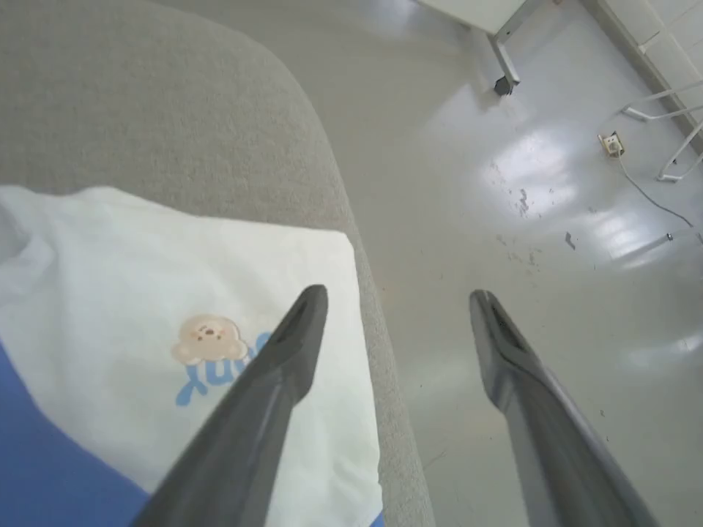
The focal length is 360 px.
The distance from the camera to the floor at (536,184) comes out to 1125 millimetres.
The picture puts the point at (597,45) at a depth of 1927 millimetres.
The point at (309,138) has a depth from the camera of 282 millimetres.
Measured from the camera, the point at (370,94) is 897 millimetres away.
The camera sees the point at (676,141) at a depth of 2000 millimetres.
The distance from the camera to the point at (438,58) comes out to 1102 millimetres.
